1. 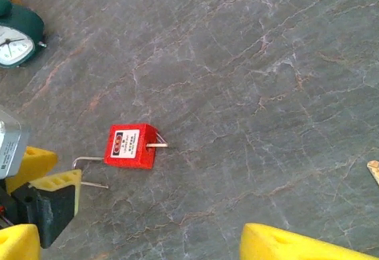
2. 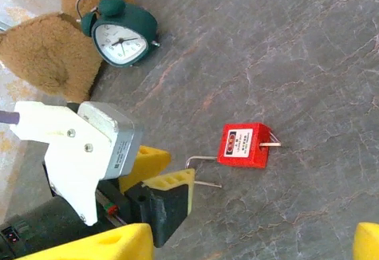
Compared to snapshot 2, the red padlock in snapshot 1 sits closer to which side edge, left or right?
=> left
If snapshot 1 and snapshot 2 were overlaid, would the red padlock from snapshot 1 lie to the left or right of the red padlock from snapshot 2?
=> left
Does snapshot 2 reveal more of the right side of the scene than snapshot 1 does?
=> no
